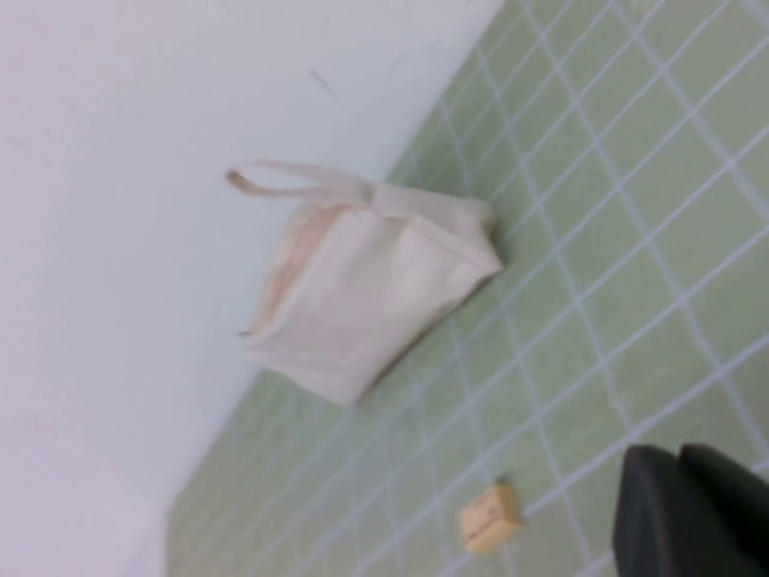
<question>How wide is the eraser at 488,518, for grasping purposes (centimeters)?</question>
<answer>2.8</answer>
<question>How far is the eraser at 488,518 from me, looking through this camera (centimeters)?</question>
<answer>38.0</answer>
